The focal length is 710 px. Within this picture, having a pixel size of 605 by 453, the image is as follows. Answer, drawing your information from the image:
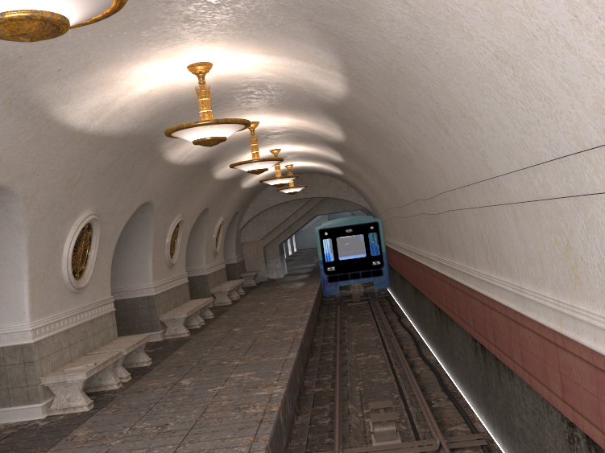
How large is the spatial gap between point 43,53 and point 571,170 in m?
4.57

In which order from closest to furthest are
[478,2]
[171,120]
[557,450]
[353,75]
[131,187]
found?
[478,2], [557,450], [353,75], [171,120], [131,187]

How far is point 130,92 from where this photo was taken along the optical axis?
8.49 metres

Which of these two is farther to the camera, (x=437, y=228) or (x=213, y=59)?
(x=437, y=228)

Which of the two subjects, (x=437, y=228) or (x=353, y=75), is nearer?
(x=353, y=75)

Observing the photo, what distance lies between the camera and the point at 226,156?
16.2 m

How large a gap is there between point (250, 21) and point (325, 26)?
86 cm

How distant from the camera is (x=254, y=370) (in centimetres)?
1041

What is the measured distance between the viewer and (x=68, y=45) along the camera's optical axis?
20.9 feet

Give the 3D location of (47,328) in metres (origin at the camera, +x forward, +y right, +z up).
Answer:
(9.62, -3.43, -1.38)

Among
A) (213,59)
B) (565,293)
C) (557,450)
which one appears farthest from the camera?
(213,59)

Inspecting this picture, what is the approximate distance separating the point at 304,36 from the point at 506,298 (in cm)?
314

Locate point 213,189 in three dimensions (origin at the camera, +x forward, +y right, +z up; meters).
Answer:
(18.75, -2.35, 0.97)

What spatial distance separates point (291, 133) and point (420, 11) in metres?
10.5

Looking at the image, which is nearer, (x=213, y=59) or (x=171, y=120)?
(x=213, y=59)

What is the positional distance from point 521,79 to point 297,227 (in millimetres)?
26093

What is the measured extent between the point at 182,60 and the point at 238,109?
356 cm

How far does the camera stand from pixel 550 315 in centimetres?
538

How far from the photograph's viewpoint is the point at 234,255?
27.1m

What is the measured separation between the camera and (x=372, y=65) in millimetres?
6525

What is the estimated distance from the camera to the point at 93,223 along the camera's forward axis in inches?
429

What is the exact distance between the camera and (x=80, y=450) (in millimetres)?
7375

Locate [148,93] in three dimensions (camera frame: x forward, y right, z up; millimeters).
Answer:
(8882, -1912, 1652)
